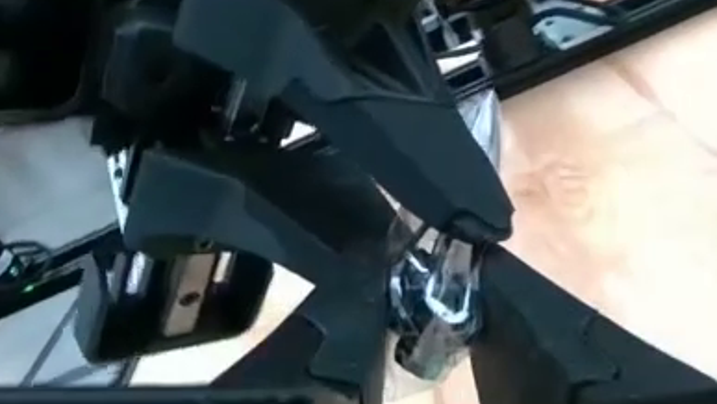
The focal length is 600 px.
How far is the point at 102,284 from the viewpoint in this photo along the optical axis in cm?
15.7

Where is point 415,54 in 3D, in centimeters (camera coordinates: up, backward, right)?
(3.2, -12.5, 1.2)

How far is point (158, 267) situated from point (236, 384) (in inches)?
4.44

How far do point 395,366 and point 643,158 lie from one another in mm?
330

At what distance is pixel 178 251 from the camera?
0.496 ft

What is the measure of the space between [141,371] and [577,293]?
1.006 ft

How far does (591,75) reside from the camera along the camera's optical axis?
47.9 centimetres

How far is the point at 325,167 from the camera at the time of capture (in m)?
0.135

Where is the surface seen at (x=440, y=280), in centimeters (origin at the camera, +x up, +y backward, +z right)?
(-1.2, -9.0, 1.2)

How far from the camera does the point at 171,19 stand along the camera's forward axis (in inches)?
5.13

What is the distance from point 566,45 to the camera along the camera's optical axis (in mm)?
492

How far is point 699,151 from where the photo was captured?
13.74 inches

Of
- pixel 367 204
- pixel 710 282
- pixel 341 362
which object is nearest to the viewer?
pixel 341 362

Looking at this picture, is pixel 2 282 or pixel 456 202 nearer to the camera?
pixel 456 202

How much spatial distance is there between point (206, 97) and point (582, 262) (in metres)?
0.247

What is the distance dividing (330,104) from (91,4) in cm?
6.4

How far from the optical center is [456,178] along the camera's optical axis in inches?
3.95

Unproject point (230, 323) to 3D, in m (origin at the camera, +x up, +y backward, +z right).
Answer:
(-0.038, -0.190, -0.040)

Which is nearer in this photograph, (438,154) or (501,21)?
(438,154)

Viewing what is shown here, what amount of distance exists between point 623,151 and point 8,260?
60.6cm

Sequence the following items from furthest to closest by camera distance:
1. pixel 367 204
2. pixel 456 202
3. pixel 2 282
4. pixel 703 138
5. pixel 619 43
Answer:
pixel 2 282
pixel 619 43
pixel 703 138
pixel 367 204
pixel 456 202

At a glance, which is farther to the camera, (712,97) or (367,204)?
(712,97)

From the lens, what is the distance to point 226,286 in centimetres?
18.5
